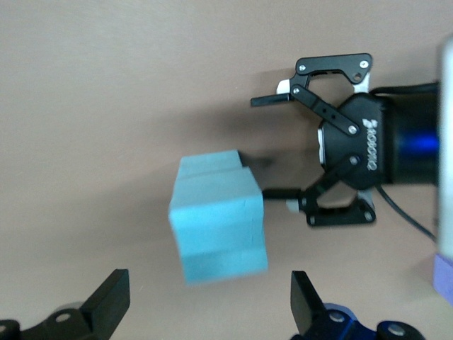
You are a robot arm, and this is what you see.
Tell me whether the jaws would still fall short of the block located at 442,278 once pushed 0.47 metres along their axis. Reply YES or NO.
NO
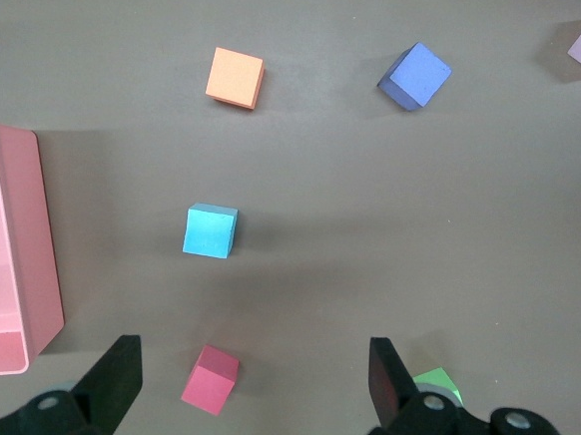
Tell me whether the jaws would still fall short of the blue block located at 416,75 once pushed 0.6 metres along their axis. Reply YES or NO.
NO
